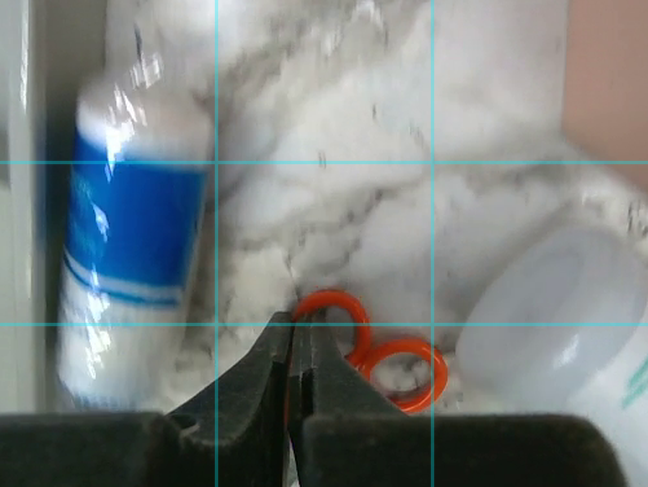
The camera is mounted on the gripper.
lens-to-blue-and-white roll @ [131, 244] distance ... 0.115 m
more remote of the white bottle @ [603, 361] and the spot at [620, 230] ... The spot at [620, 230]
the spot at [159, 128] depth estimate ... 0.107 m
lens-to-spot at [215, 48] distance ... 0.129 m
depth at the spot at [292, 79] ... 0.128 m
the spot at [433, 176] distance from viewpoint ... 0.129 m
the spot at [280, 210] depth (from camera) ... 0.141 m
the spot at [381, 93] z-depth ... 0.125 m
